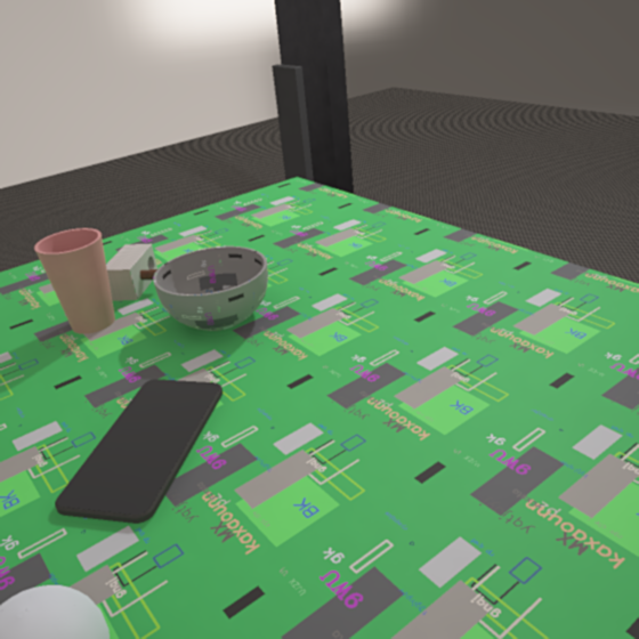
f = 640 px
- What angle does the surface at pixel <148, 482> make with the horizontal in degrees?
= 0
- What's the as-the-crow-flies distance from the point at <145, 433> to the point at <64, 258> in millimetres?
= 224
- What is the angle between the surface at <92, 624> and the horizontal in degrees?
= 64
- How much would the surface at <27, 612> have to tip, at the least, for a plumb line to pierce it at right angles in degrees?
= 7
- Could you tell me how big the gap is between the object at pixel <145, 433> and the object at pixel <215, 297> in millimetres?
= 76
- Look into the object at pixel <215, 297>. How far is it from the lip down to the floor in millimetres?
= 50
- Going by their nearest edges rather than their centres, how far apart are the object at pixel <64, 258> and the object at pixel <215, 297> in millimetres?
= 55
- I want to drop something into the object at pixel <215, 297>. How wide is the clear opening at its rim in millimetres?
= 113
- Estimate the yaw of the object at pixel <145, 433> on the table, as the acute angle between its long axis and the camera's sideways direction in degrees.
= 78
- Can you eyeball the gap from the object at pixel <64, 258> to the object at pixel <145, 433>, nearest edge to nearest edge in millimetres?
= 139
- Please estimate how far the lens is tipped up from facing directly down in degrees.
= 60
